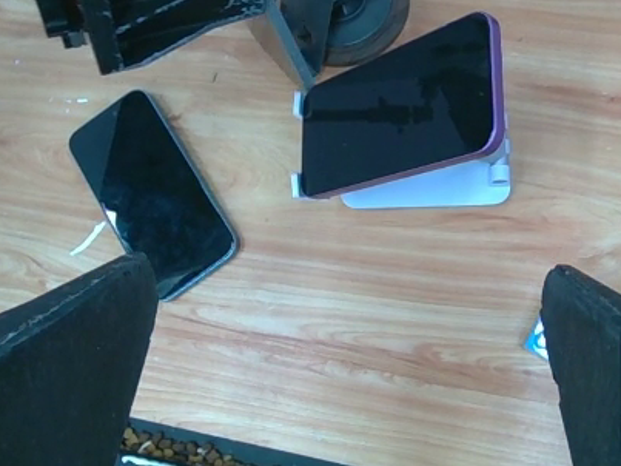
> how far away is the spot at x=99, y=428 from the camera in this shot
about 12.7 centimetres
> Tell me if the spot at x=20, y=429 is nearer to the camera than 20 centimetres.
yes
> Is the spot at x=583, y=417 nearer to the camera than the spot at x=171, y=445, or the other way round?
the spot at x=583, y=417
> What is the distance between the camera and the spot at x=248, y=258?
about 45.3 centimetres
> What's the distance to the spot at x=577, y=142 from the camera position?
about 41.2 centimetres
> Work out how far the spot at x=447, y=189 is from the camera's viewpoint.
about 41.7 centimetres
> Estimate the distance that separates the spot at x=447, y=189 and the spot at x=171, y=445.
about 24.7 centimetres
